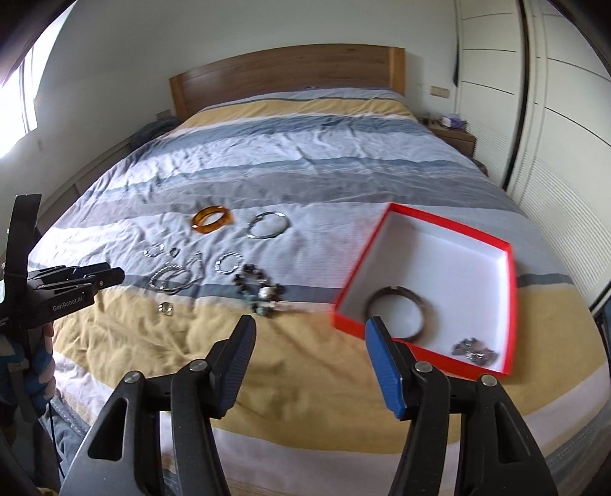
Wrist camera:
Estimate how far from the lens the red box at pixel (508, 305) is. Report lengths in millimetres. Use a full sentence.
Seen from the camera, the red box at pixel (508, 305) lies at a depth of 213 mm.
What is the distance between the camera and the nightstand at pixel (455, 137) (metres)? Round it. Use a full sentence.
The distance from the camera to the nightstand at pixel (455, 137) is 1.27 m.
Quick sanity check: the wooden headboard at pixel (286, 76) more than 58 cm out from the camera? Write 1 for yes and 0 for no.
1
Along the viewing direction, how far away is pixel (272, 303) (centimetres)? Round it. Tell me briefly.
In camera coordinates, pixel (272, 303) has a depth of 28 cm.
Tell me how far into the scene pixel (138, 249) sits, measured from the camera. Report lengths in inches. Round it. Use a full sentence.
From the viewpoint of this photo, pixel (138, 249) is 15 in away.
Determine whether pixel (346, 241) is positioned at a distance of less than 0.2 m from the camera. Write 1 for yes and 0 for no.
0
